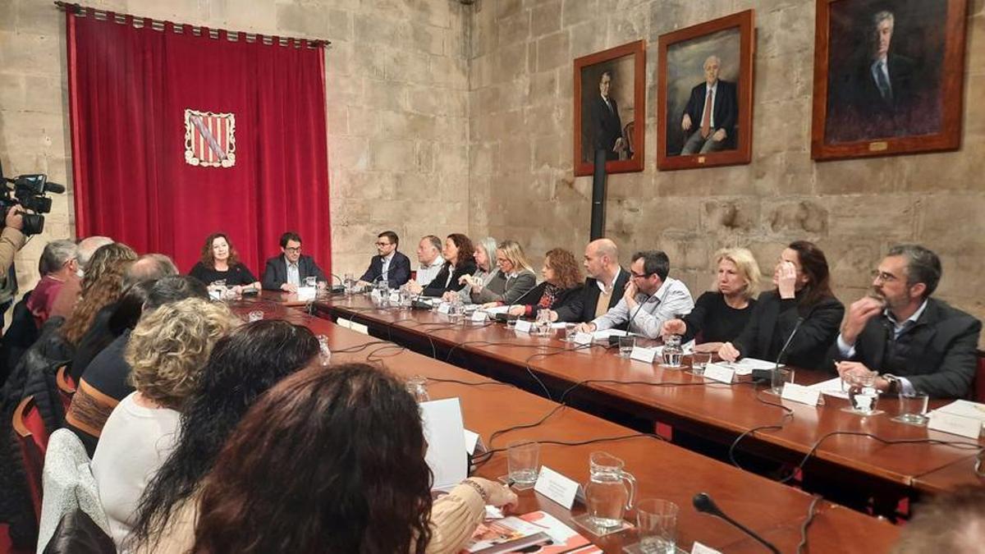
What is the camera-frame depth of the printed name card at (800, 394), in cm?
238.7
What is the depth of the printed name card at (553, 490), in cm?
157.8
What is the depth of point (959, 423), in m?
2.04
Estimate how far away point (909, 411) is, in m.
2.25
